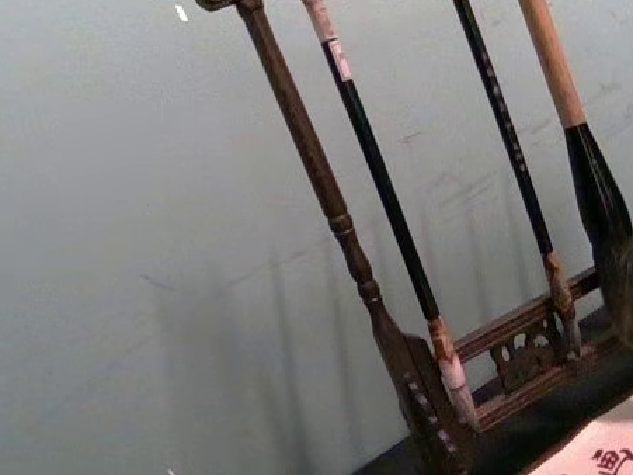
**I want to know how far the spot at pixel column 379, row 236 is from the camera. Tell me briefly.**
Approximately 407mm.

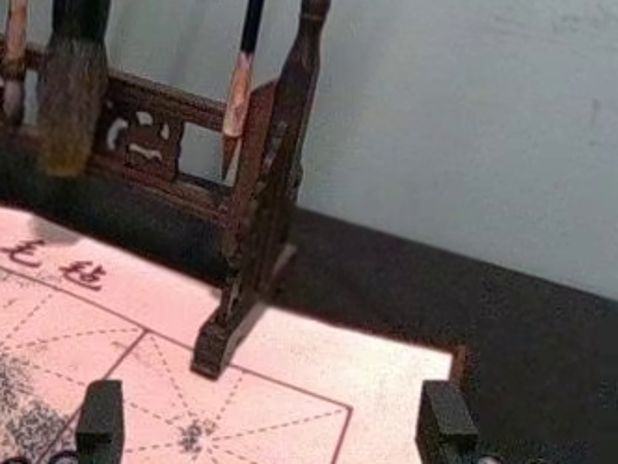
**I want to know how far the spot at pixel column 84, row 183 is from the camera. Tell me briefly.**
Approximately 447mm.

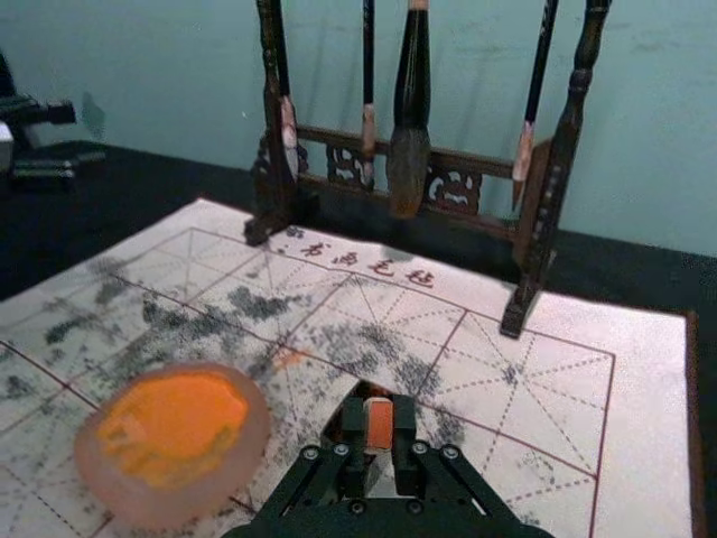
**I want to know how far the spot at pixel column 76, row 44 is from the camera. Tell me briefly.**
Approximately 655mm.

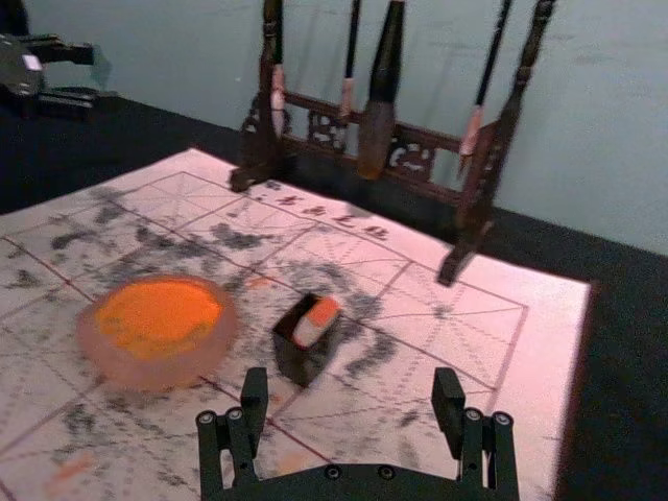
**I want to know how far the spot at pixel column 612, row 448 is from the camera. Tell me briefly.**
Approximately 229mm.

